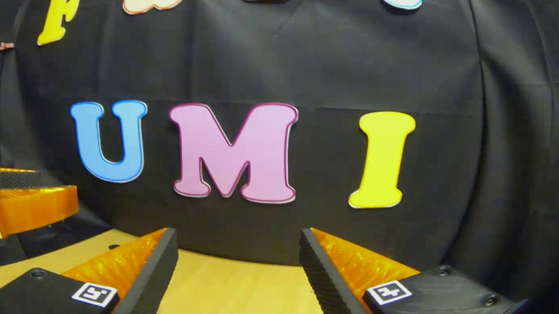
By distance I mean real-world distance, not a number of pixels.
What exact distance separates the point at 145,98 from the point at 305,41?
0.49 m

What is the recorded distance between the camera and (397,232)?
70.6 cm

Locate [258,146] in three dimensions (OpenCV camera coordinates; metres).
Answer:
(-0.053, -0.031, 0.656)

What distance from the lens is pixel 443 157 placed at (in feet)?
2.14

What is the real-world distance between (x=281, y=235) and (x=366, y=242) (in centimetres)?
26.3

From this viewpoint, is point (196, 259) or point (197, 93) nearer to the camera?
point (197, 93)

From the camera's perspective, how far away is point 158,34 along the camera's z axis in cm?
61.1

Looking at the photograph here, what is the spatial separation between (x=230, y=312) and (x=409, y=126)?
0.73m

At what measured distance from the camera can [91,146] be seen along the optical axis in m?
0.67

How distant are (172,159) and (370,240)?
0.65m

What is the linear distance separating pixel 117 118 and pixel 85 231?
0.63m

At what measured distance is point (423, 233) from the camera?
2.305ft

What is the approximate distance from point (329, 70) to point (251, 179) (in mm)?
381

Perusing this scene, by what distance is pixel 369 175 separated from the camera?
667 millimetres

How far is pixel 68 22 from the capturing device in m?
0.55

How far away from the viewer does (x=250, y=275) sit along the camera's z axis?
0.75m

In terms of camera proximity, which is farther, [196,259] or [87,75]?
[196,259]

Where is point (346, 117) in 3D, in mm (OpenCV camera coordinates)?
(174, -110, 638)

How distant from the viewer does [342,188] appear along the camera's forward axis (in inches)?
26.70

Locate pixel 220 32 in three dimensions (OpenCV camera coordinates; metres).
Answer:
(-0.153, -0.384, 0.605)
